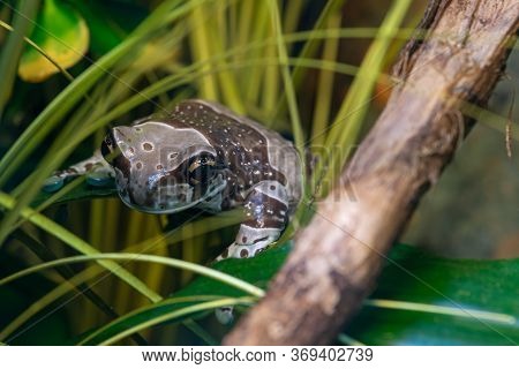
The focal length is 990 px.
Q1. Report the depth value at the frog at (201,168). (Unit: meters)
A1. about 0.196 meters

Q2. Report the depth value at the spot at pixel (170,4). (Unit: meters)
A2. about 0.191 meters

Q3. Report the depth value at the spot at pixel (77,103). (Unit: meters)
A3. about 0.179 meters

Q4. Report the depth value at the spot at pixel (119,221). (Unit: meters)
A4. about 0.180 meters

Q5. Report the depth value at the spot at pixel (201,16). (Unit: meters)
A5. about 0.202 meters

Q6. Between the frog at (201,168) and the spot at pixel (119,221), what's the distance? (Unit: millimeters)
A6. about 23 millimeters

